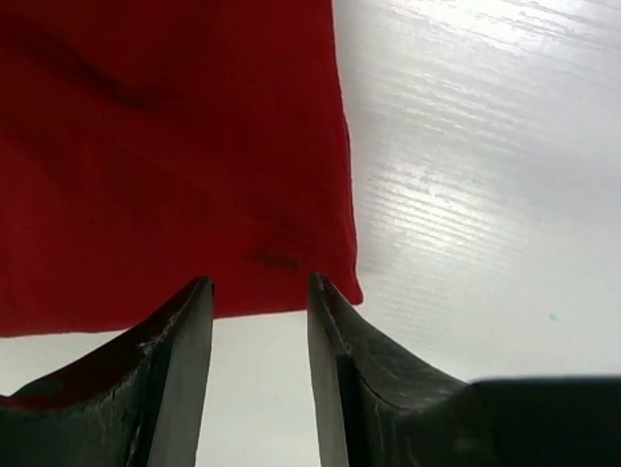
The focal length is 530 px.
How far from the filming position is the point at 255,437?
0.896 ft

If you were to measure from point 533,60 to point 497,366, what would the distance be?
0.135 m

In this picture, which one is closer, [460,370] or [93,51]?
[93,51]

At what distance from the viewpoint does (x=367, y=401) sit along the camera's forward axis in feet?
0.220

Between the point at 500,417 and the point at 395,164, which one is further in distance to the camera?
the point at 395,164

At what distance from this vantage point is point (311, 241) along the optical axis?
8.14 inches

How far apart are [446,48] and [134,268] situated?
14.5 cm

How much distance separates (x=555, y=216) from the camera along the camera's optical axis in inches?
8.30

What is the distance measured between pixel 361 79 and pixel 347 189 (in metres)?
0.041

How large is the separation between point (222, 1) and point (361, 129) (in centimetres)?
6.7

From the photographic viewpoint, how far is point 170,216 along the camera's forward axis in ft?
0.666

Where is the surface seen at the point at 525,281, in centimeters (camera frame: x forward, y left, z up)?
(22.5, -8.9, -2.0)

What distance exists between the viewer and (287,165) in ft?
0.637

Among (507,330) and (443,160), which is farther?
(507,330)

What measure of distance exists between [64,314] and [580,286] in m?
0.219

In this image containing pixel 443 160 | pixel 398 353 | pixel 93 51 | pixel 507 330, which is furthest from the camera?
pixel 507 330

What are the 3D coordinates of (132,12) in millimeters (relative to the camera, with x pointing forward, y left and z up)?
(172, 60, 75)

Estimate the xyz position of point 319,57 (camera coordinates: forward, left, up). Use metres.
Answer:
(0.178, -0.003, 0.060)

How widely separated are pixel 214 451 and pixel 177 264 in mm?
124

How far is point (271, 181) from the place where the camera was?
19.6 cm

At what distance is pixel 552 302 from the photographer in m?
0.229

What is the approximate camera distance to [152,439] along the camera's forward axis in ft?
0.255

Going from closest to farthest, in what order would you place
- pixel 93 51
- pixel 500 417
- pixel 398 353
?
pixel 500 417 → pixel 398 353 → pixel 93 51
